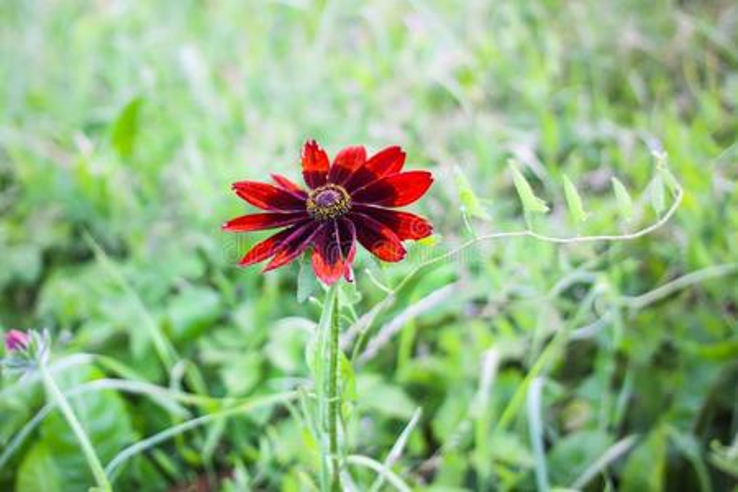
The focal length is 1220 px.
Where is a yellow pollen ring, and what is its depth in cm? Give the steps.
Position in the image: (328, 202)
Opposite edges: (307, 207), (350, 197)
Apparent size = √((350 − 307)² + (207 − 197)²) = 44 px
Actual size ≈ 1.6 cm
Depth = focal length × actual size ÷ apparent size = 1220 × 1.6 ÷ 44 = 44.4 cm
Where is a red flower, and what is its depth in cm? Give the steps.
Position in the image: (335, 210)
Opposite edges: (223, 228), (428, 187)
Apparent size = √((428 − 223)² + (228 − 187)²) = 209 px
Actual size ≈ 7.6 cm
Depth = focal length × actual size ÷ apparent size = 1220 × 7.6 ÷ 209 = 44.4 cm
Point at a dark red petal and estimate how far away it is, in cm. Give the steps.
Position in the image: (263, 222)
Opposite edges: (223, 227), (307, 215)
Apparent size = √((307 − 223)² + (227 − 215)²) = 85 px
Actual size ≈ 3.1 cm
Depth = focal length × actual size ÷ apparent size = 1220 × 3.1 ÷ 85 = 44.5 cm
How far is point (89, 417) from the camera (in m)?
0.599
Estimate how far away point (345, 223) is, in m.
0.443
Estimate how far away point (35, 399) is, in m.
0.635
